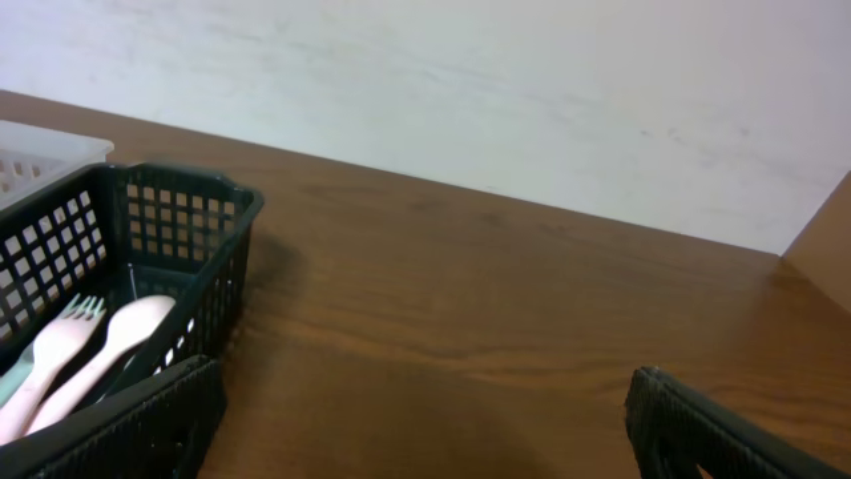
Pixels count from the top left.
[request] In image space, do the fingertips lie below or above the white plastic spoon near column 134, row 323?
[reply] The fingertips appear below the white plastic spoon near column 134, row 323 in the image.
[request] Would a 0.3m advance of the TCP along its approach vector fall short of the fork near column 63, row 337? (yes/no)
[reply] No
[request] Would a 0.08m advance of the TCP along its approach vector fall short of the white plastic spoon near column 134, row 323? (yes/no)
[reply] Yes
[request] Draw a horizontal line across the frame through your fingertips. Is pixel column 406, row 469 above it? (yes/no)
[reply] No.
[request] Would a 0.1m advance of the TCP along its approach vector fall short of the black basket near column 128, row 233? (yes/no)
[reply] Yes
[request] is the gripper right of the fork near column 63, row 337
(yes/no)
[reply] Yes
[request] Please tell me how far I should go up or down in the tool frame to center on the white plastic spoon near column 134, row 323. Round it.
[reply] The gripper should go 4in down.
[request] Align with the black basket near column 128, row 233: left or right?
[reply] Left.
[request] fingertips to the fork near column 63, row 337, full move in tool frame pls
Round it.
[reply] It's 9in to the left, 4in down and 5in forward in the gripper's frame.
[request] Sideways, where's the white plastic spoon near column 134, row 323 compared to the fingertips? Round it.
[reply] Should be 8in to the left.
